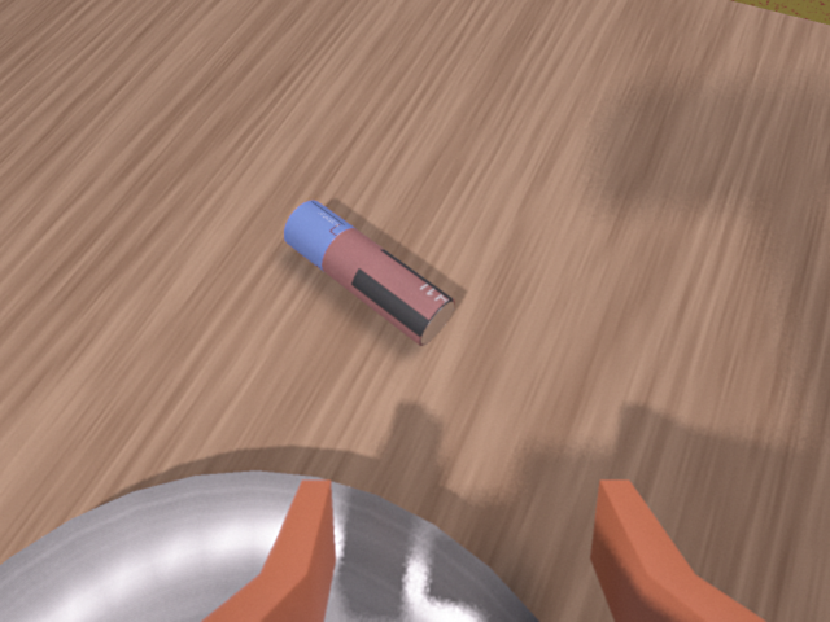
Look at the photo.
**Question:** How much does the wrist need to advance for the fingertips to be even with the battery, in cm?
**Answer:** 7.8

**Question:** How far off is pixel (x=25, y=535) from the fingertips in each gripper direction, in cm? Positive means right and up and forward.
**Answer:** [-14.3, -3.8, 3.5]

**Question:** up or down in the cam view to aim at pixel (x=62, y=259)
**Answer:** up

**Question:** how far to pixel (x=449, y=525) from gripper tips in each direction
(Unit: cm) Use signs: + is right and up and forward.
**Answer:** [-0.1, -3.1, 3.4]

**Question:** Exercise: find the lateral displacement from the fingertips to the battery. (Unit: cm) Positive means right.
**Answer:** -3.0

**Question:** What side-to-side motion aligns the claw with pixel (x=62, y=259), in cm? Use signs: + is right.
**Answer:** -16.2

